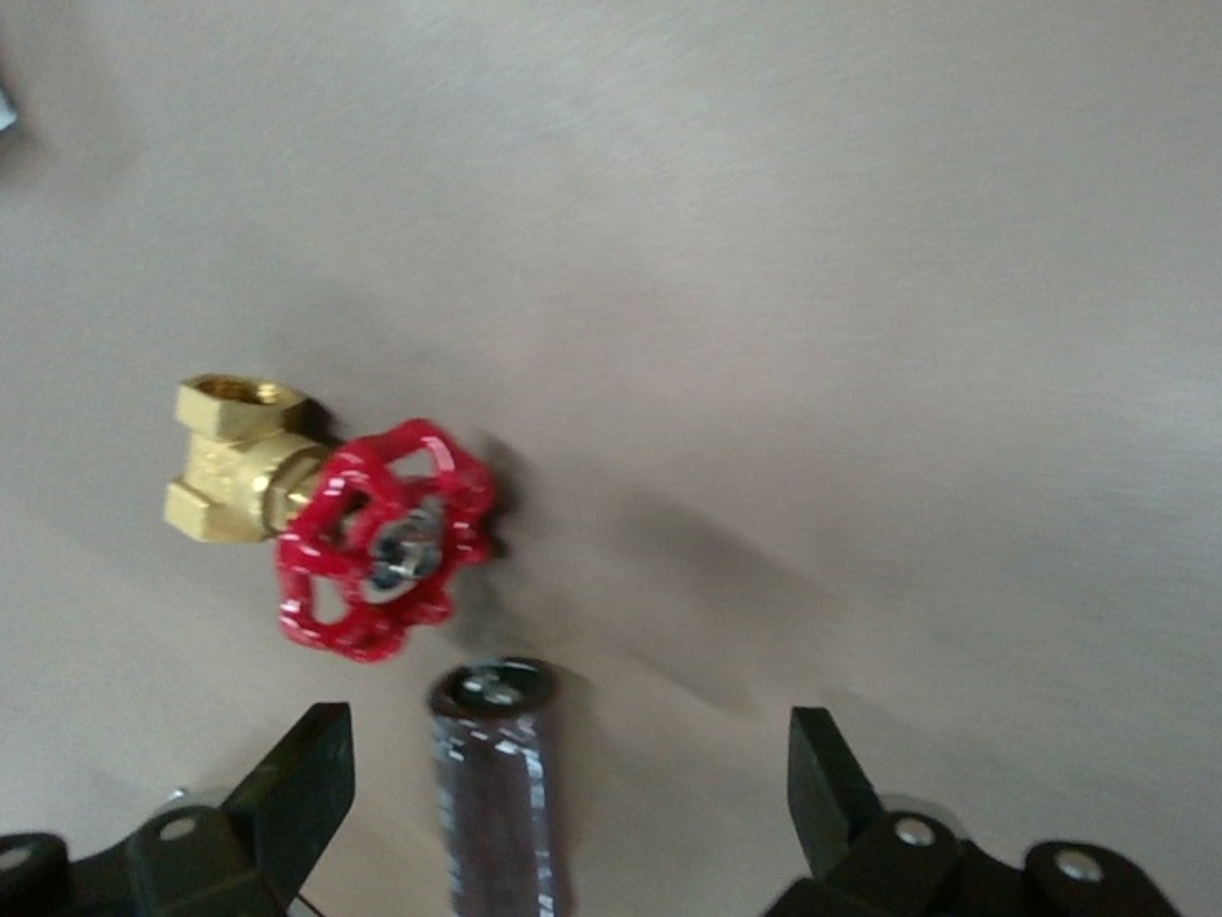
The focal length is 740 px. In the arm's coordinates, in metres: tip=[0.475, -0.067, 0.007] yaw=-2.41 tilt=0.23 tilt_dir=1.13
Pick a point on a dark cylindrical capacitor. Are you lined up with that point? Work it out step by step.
Dark cylindrical capacitor: pixel (501, 784)
Spot straight below the gripper: (588, 711)
Gap right in the picture ~ -0.015 m
Gap up in the picture ~ -0.006 m
Picture right, in the arm's axes = (cos(yaw), sin(yaw)) = (cos(-2.41), sin(-2.41)) = (-0.744, -0.668)
Picture up, in the arm's axes = (-sin(yaw), cos(yaw)) = (0.668, -0.744)
Move = gap right * picture right + gap up * picture up = -0.015 * (-0.744, -0.668) + (-0.006) * (0.668, -0.744) = (0.007, 0.014) m
Goal = tip + move = (0.475, -0.067) + (0.007, 0.014) = (0.482, -0.053) m
Distance to move = sqrt(0.007**2 + 0.014**2) = 0.016 m
Lined up (within 0.02 m)? 0.016 < 0.02, so yes
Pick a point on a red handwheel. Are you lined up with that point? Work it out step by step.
Red handwheel: pixel (382, 539)
Spot straight below the gripper: (588, 711)
Gap right in the picture ~ -0.029 m
Gap up in the picture ~ 0.053 m
Picture right, in the arm's axes = (cos(yaw), sin(yaw)) = (cos(-2.41), sin(-2.41)) = (-0.744, -0.668)
Picture up, in the arm's axes = (-sin(yaw), cos(yaw)) = (0.668, -0.744)
Move = gap right * picture right + gap up * picture up = -0.029 * (-0.744, -0.668) + 0.053 * (0.668, -0.744) = (0.057, -0.020) m
Goal = tip + move = (0.475, -0.067) + (0.057, -0.020) = (0.532, -0.087) m
Distance to move = sqrt(0.057**2 + (-0.020)**2) = 0.060 m
Lined up (within 0.02 m)? 0.060 >= 0.02, so no
